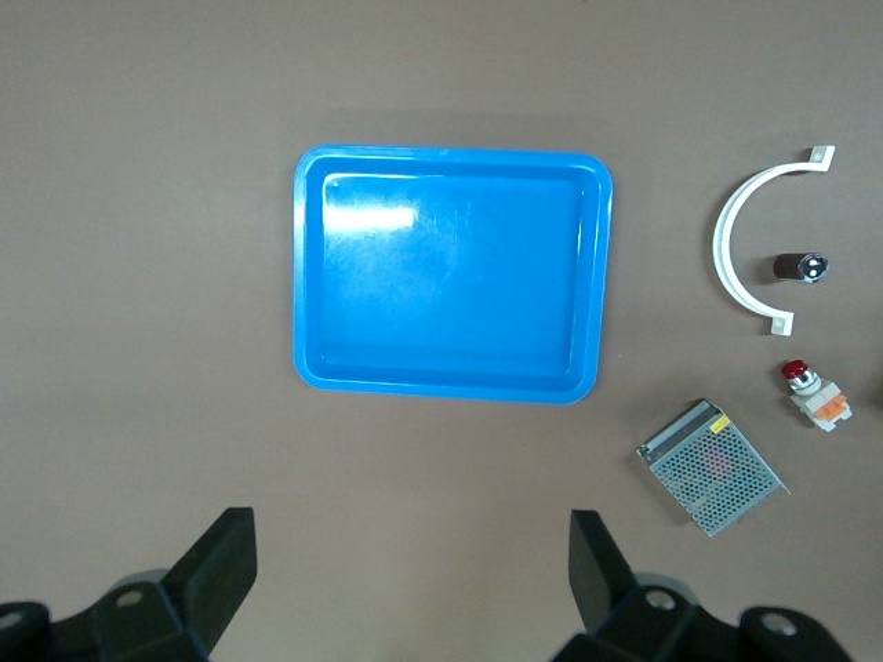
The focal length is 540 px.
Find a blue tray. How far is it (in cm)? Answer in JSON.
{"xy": [450, 273], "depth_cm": 60.0}
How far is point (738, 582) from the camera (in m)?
0.640
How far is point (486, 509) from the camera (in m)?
0.643
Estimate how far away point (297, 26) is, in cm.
56.9
